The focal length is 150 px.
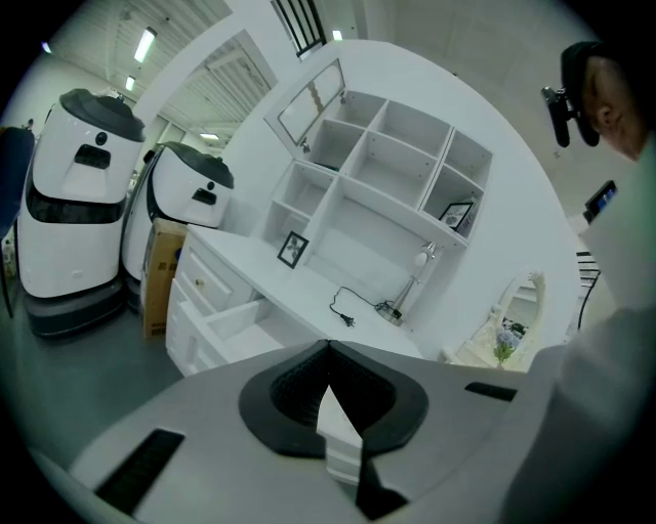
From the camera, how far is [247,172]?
1095 mm

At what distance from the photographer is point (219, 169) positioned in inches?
28.71

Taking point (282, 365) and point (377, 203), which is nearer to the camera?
point (282, 365)

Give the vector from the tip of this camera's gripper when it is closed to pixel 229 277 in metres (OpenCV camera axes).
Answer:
(-0.287, -0.012, 0.290)

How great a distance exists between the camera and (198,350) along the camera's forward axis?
0.589 feet

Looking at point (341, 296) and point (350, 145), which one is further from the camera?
point (350, 145)

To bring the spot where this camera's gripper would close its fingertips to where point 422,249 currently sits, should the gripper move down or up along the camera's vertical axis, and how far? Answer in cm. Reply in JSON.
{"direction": "up", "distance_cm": 11.2}

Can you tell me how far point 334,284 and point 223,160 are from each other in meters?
1.574

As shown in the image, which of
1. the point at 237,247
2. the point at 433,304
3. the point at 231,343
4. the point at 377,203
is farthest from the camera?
the point at 377,203

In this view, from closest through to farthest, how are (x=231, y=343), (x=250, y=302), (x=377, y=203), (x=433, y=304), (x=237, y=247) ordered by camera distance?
(x=231, y=343)
(x=250, y=302)
(x=237, y=247)
(x=433, y=304)
(x=377, y=203)

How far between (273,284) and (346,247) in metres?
0.565

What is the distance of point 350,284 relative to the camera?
0.890m

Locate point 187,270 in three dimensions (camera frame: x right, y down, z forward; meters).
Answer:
(-0.507, 0.026, 0.451)

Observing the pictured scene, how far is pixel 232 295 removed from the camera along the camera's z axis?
0.401m

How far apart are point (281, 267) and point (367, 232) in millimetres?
530

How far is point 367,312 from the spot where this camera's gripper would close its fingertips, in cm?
60.3

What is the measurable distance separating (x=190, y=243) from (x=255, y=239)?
1.215ft

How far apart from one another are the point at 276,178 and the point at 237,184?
39.5 cm

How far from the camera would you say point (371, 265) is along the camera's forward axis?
867mm

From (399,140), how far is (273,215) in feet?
2.544

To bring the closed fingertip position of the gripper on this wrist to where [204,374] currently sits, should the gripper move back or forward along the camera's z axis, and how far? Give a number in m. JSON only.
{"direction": "back", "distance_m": 0.057}

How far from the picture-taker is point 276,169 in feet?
3.374

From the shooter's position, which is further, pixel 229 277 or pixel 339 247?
pixel 339 247

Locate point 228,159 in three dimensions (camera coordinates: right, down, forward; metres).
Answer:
(-0.942, -1.003, 1.167)

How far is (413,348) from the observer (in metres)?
0.523

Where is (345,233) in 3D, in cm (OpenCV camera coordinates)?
(11.5, -17.6, 90.4)

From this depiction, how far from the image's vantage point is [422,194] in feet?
1.939
